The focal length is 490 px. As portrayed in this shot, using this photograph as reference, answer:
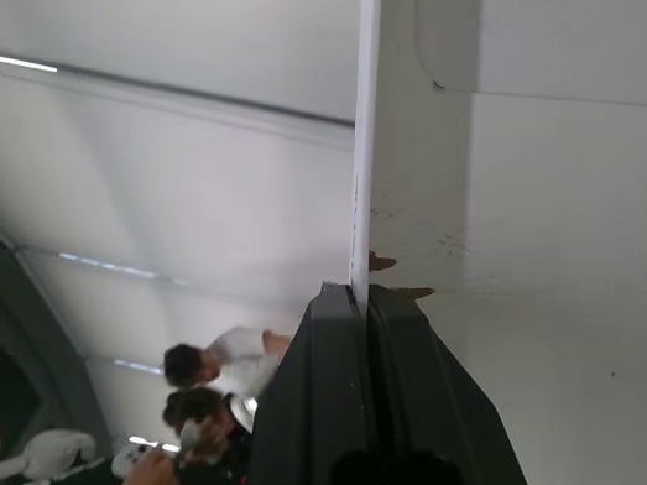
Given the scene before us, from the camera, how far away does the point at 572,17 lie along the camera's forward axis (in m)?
0.126

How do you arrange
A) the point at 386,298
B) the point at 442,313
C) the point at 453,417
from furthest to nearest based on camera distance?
the point at 442,313 > the point at 386,298 > the point at 453,417

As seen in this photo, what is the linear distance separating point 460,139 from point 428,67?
19mm

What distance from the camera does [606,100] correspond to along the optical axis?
0.125 m

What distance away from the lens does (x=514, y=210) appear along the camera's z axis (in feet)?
0.396

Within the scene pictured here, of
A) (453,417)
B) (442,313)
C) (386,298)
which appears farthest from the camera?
(442,313)

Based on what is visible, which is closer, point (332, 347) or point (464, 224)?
point (332, 347)

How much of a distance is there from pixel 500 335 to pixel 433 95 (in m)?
0.061

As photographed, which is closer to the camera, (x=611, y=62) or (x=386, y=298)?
(x=386, y=298)

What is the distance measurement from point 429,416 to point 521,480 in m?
0.013

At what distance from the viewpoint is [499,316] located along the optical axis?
0.120 meters

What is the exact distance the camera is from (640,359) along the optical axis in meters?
0.125

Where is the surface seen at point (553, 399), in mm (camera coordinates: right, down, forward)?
(59, 40, 123)

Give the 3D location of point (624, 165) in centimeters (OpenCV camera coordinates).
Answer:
(7.6, -2.0, 12.5)

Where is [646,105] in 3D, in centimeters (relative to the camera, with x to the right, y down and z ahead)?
(8.3, -3.5, 12.6)

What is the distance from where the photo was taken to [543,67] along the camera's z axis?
12.4 cm

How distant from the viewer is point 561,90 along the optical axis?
124 millimetres

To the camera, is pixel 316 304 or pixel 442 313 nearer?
pixel 316 304

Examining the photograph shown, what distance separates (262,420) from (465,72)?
9.7cm

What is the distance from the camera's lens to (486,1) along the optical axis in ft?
0.405

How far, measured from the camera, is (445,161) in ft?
0.395

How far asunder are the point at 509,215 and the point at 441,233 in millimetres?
17
